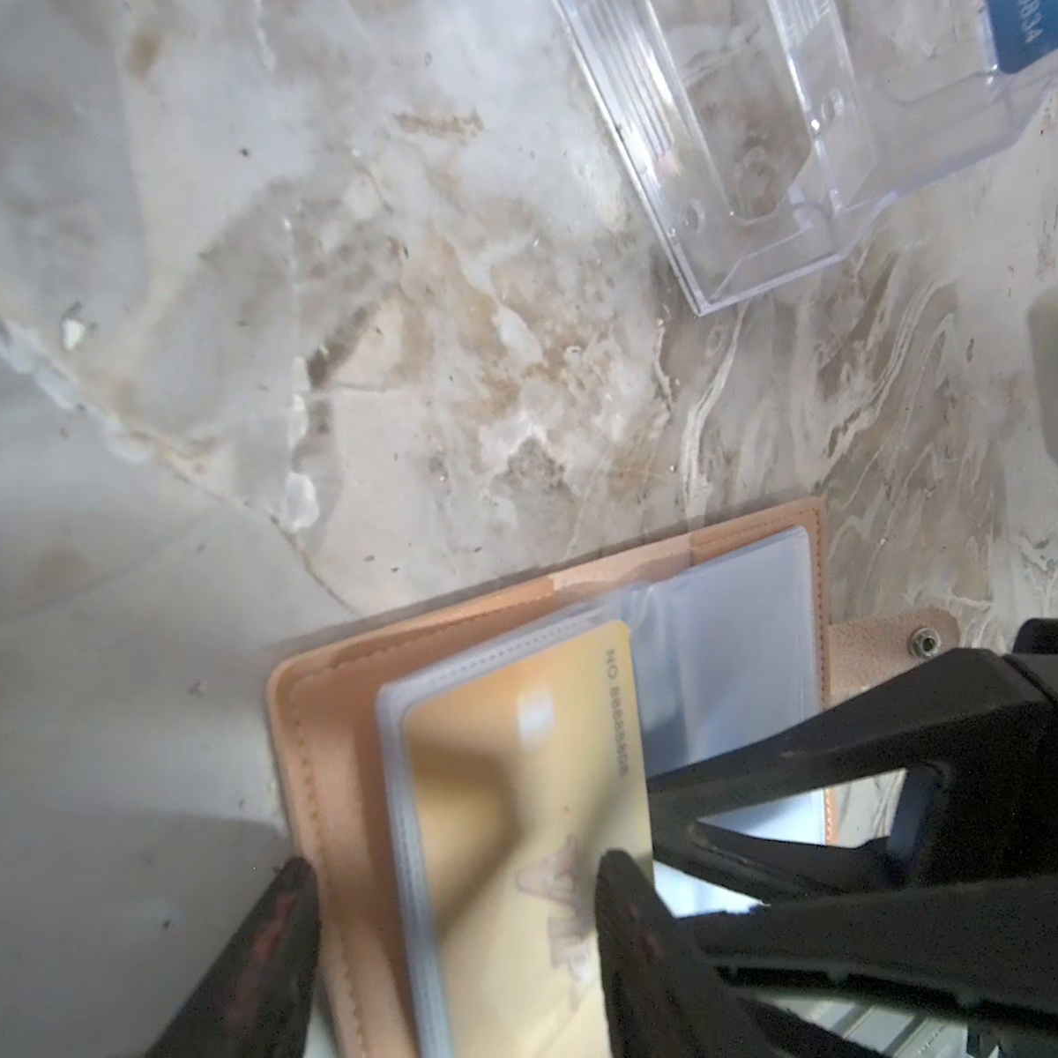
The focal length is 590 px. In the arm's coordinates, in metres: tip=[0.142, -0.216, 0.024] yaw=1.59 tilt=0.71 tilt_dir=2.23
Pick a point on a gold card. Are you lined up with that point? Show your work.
Gold card: pixel (524, 747)
Going straight down, the gripper lands at: (433, 882)
Error right in the picture ≈ 0.018 m
Error up in the picture ≈ 0.018 m
Picture right, in the arm's axes = (cos(yaw), sin(yaw)) = (cos(1.59), sin(1.59)) = (-0.019, 1.000)
Picture up, in the arm's axes = (-sin(yaw), cos(yaw)) = (-1.000, -0.019)
Move = error right * picture right + error up * picture up = 0.018 * (-0.019, 1.000) + 0.018 * (-1.000, -0.019) = (-0.018, 0.018) m
Goal = tip + move = (0.142, -0.216) + (-0.018, 0.018) = (0.124, -0.198) m
Length of the move = sqrt((-0.018)^2 + 0.018^2) = 0.025 m
Lined up (within 0.02 m)? 0.025 >= 0.02, so no
